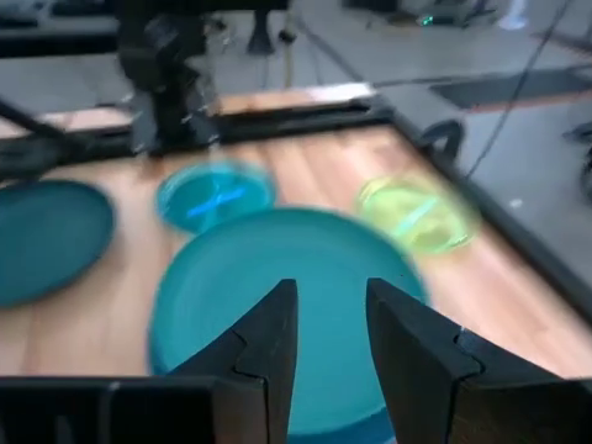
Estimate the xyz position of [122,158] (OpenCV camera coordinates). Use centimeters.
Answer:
(-25.5, -9.4, 59.0)

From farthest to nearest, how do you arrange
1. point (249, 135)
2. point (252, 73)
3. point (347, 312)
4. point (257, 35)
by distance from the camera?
1. point (257, 35)
2. point (252, 73)
3. point (249, 135)
4. point (347, 312)

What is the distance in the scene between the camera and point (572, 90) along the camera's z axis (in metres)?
2.78

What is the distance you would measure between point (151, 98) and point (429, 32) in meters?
3.72

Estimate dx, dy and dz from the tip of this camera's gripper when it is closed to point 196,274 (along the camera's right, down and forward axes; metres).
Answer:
(-0.108, 0.032, 0.282)

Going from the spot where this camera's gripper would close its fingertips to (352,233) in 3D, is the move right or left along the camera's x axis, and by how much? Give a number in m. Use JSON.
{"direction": "right", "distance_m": 0.050}

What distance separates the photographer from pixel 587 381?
0.04 metres

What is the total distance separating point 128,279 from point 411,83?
273.9 cm

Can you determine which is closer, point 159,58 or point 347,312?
point 347,312

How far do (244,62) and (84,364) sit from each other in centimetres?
294.3

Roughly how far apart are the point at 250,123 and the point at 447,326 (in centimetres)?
61.6

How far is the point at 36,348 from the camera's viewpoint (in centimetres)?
35.6

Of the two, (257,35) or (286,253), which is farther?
(257,35)

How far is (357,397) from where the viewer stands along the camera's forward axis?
0.31 meters

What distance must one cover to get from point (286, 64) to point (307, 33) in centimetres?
70.7

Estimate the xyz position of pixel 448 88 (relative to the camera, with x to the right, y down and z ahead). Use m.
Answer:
(1.049, -0.921, 2.733)

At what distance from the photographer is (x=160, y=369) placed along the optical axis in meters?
0.32

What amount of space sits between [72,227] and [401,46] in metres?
3.40

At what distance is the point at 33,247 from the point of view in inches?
17.44

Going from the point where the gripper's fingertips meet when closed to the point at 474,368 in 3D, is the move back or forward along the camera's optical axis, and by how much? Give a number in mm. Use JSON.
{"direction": "back", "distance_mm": 49}

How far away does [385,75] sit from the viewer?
2.83 m

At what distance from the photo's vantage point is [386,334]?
8.9cm

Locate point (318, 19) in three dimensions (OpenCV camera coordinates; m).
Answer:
(0.218, -1.921, 3.771)

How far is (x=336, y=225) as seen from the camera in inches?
17.38

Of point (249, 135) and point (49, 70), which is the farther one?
point (49, 70)

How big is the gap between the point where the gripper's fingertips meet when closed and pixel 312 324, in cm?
26.3

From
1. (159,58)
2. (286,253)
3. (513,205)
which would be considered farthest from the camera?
(513,205)
